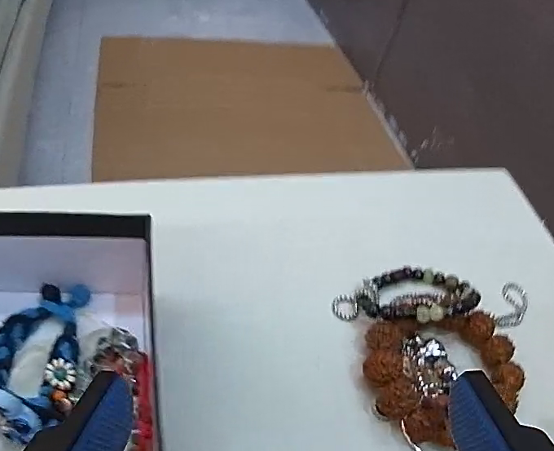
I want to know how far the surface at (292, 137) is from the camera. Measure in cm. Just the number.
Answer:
109.8
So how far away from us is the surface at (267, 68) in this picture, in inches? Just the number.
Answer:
50.3
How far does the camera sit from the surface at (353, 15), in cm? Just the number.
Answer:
133.0
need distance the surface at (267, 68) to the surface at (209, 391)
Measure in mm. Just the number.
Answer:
1161
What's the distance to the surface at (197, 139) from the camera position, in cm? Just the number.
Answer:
102.9
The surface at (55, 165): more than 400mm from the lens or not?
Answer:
yes
